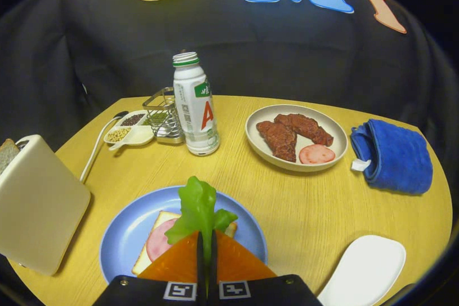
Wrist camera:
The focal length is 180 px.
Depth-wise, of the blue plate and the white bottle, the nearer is the blue plate.
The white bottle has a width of 56 millimetres.
